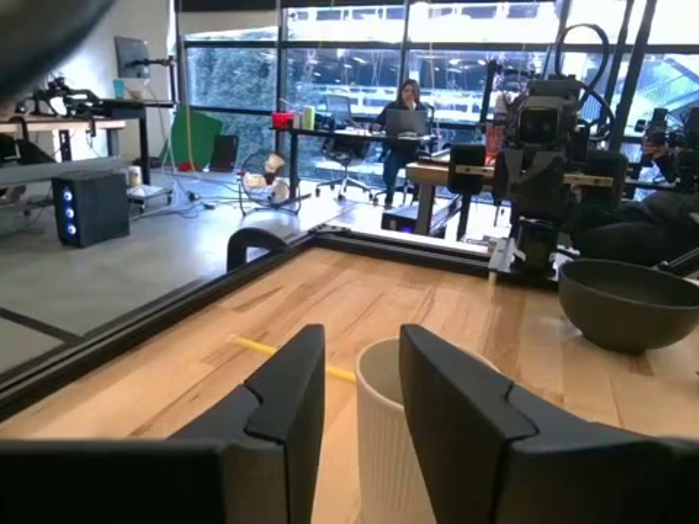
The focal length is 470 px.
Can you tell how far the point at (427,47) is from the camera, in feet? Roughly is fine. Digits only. 15
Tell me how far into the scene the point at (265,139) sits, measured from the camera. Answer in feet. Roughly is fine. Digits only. 17
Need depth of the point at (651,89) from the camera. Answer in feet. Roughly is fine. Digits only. 13
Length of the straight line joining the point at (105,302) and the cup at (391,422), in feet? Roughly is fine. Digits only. 9
